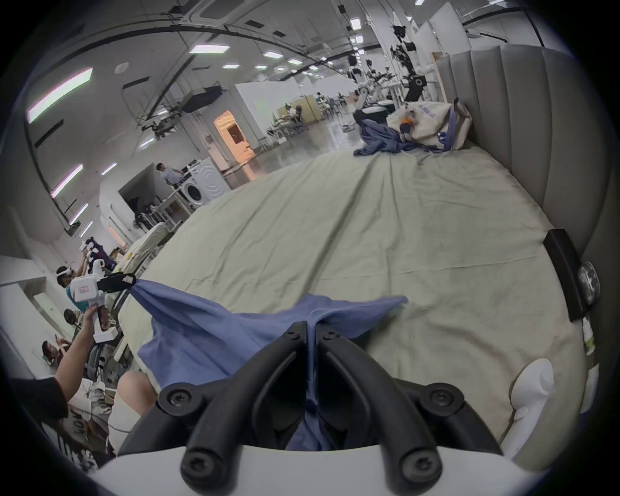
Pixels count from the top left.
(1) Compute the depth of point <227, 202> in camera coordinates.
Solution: 104 cm.
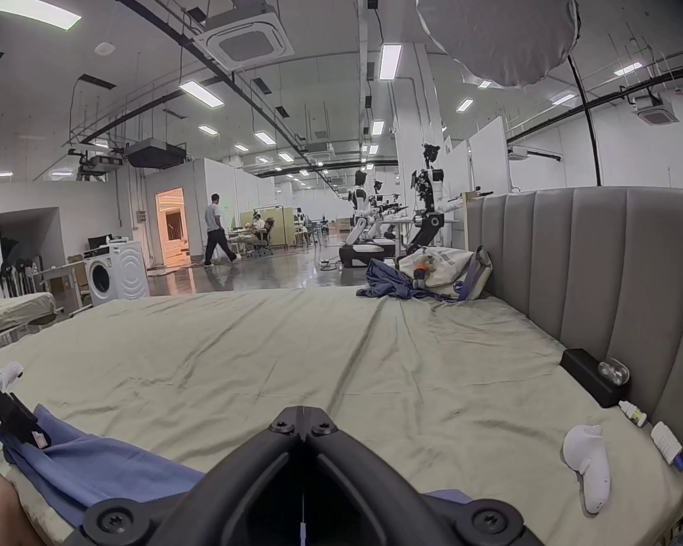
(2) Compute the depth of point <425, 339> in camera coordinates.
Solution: 60 cm.
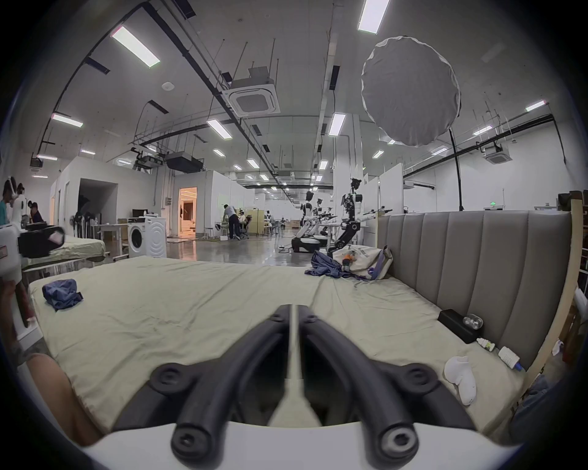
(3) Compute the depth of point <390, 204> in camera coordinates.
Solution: 276 cm.
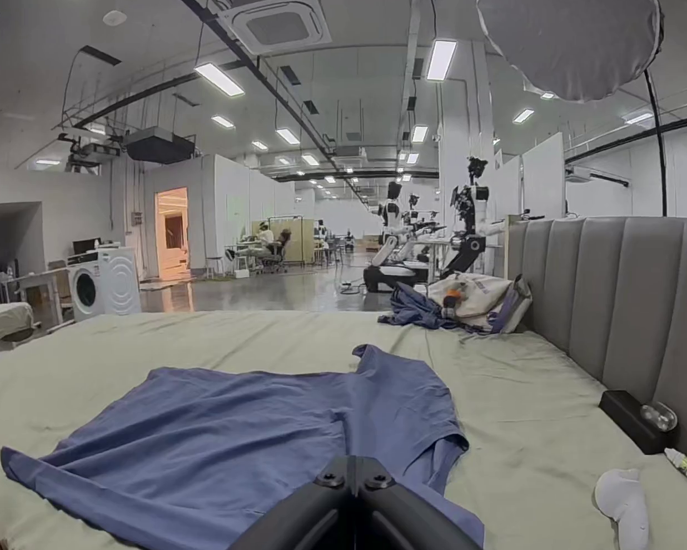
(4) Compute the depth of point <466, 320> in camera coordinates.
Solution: 93 cm.
